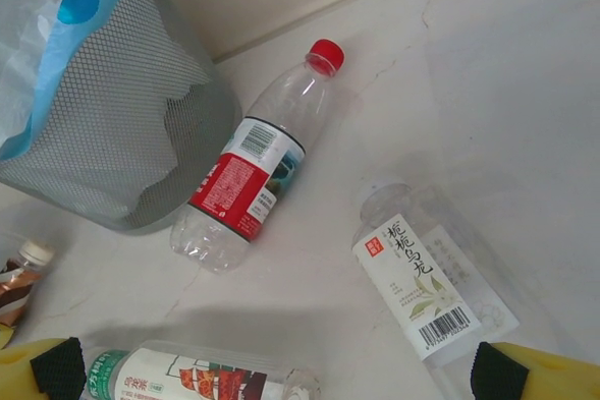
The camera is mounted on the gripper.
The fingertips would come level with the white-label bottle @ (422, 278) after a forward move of 11.8 centimetres.
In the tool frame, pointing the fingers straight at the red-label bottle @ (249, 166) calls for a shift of 2.2 centimetres to the left and 3.5 centimetres down.
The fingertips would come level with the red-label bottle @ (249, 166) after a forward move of 23.4 centimetres.
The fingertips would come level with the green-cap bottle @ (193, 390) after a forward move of 9.9 centimetres.
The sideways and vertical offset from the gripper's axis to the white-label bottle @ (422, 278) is 8.2 centimetres to the right and 6.0 centimetres down.
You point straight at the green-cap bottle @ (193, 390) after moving 5.0 centimetres to the left and 13.0 centimetres down.
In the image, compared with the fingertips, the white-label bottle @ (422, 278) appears higher.
